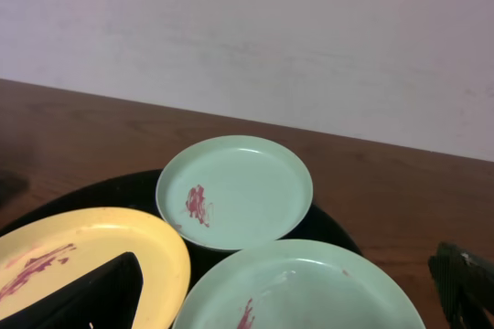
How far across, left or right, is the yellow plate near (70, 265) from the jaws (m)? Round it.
Left 0.19 m
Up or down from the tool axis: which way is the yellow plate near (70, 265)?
Down
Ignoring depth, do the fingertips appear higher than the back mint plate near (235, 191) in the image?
No
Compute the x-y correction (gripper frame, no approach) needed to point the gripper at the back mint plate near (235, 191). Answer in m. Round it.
Left 0.06 m and down 0.12 m
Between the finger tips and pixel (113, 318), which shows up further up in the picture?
The finger tips
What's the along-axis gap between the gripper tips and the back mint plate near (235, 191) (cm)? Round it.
25 cm
